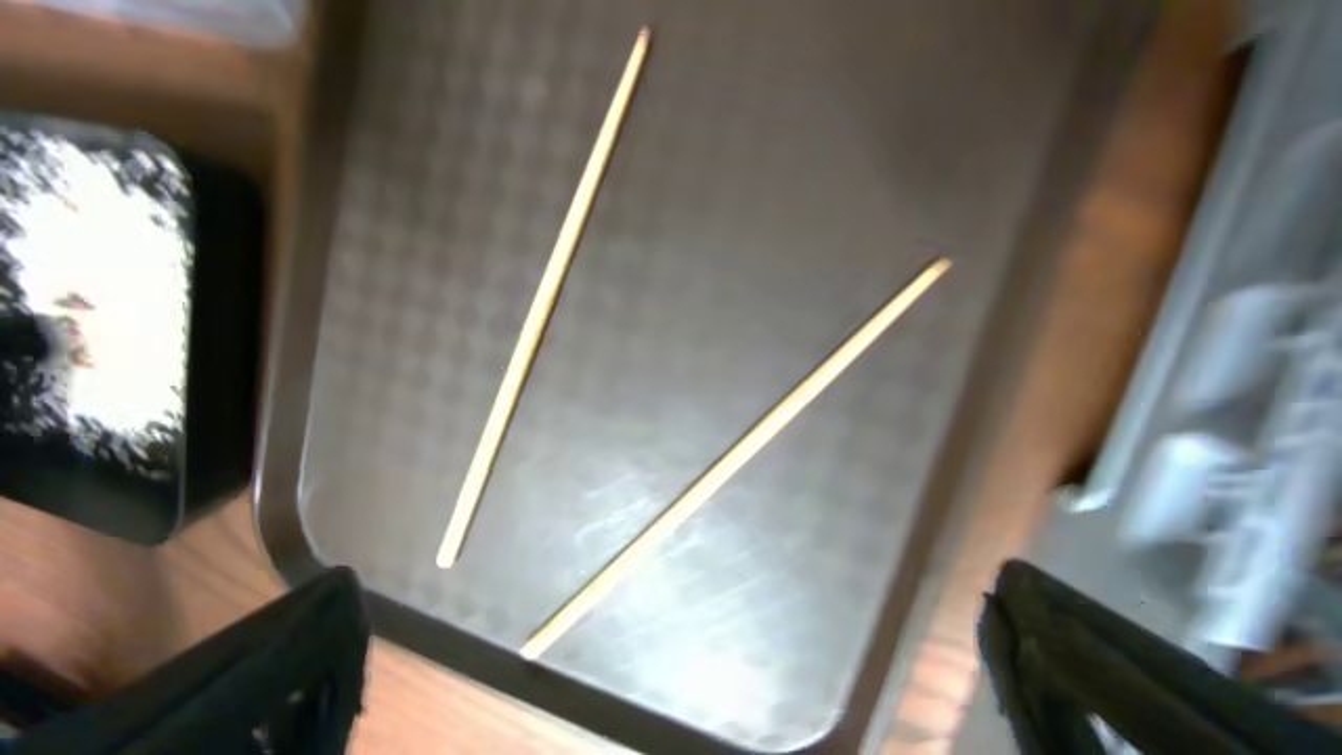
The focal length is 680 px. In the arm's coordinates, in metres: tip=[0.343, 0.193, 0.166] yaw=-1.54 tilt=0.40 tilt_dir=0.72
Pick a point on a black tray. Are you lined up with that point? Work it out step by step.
Black tray: at (860, 137)
Where the gripper would land: (783, 412)
Gap right in the image ≈ 0.024 m
Gap up in the image ≈ 0.098 m
Image right, in the arm's axes = (cos(yaw), sin(yaw)) = (cos(-1.54), sin(-1.54)) = (0.031, -1.000)
Image up, in the arm's axes = (-sin(yaw), cos(yaw)) = (1.000, 0.031)
Move = gap right * image right + gap up * image up = 0.024 * (0.031, -1.000) + 0.098 * (1.000, 0.031) = (0.099, -0.021) m
Target = tip + move = (0.343, 0.193) + (0.099, -0.021) = (0.442, 0.172) m
Length of the move = sqrt(0.099^2 + (-0.021)^2) = 0.101 m
Lined up (within 0.02 m)? 0.101 >= 0.02, so no
